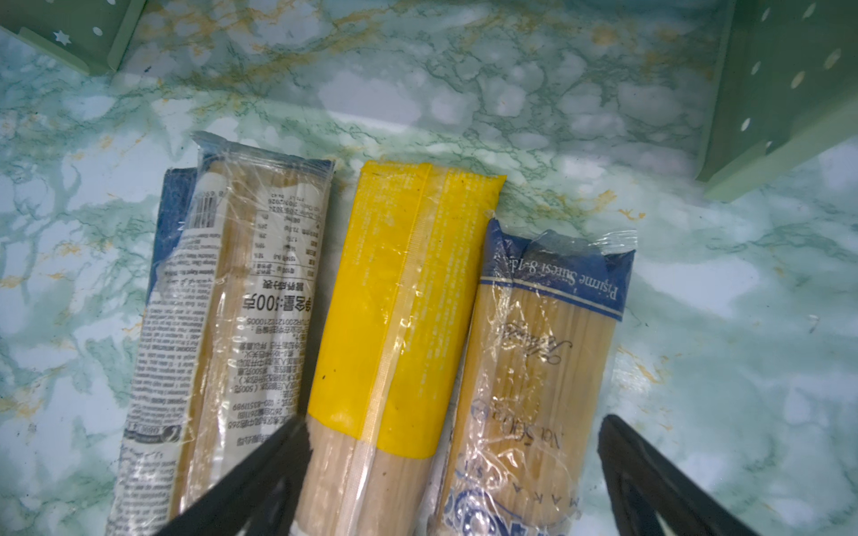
How should I move — left/right, up/down — so the gripper aims at the yellow-topped bag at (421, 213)? Use a full sentence.

In the wrist camera view, aligning the jaws with the yellow-topped bag takes a move of 0.6 inches to the left and 1.4 inches up.

Estimate the distance from the camera to the yellow-topped bag. Use a full sentence.

The estimated depth of the yellow-topped bag from the camera is 6.5 inches.

